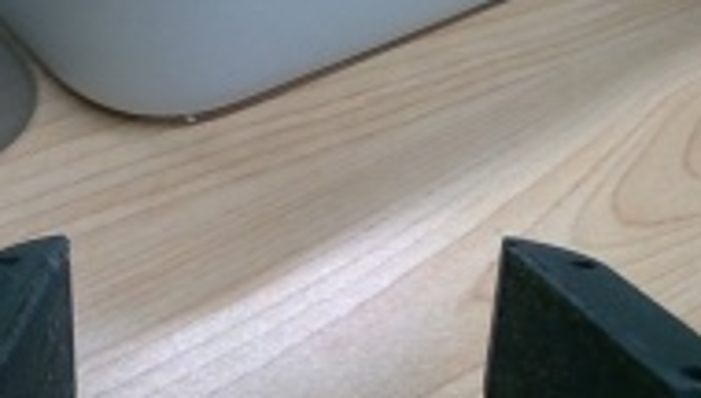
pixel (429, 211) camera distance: 17.6 cm
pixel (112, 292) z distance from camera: 14.0 cm
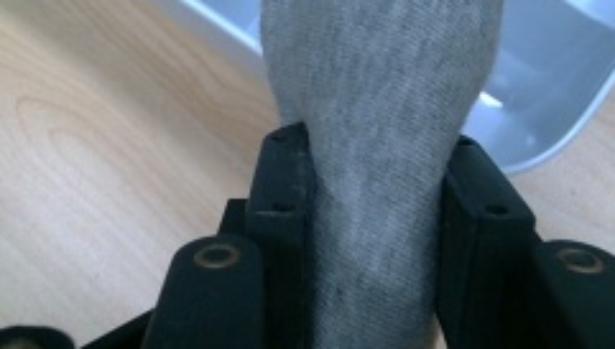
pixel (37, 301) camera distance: 23.4 cm
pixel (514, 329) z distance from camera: 7.7 cm
